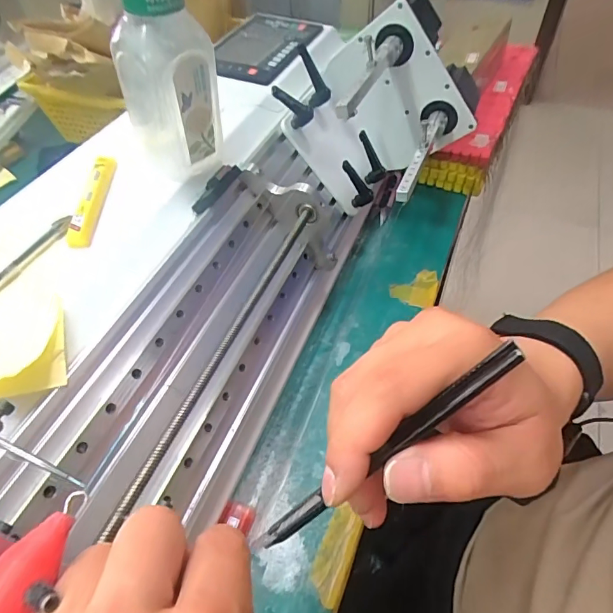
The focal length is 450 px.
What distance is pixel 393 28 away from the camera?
0.41 m

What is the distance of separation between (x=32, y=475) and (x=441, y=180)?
51.2cm

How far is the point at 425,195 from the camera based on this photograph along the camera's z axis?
0.56 metres

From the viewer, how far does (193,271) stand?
1.062 feet

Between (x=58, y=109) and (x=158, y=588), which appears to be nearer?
(x=158, y=588)

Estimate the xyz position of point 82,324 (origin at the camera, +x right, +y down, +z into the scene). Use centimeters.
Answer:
(-14.1, 1.1, 28.3)

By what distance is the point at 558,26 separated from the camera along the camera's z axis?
7.231ft

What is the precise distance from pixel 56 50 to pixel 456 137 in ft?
1.54

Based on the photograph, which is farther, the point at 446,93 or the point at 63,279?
the point at 446,93

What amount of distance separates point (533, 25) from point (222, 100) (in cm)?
212.8

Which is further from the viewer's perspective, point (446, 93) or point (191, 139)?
point (446, 93)

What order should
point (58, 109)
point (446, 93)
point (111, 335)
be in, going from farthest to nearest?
1. point (58, 109)
2. point (446, 93)
3. point (111, 335)

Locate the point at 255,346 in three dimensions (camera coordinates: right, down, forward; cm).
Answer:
(-3.8, 3.1, 34.2)

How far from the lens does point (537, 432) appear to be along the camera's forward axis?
180 mm

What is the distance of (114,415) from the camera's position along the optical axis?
0.26 meters

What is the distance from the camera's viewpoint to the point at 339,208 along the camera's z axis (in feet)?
1.51

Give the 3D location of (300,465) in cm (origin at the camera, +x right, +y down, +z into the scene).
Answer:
(-0.5, 12.4, 35.0)

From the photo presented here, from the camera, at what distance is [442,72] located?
16.54 inches

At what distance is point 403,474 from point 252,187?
11.05 inches

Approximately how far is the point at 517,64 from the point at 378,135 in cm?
36.9

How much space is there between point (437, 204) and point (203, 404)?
1.279 feet

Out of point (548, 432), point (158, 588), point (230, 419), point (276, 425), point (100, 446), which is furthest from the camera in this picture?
point (276, 425)

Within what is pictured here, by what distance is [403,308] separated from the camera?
0.45 meters
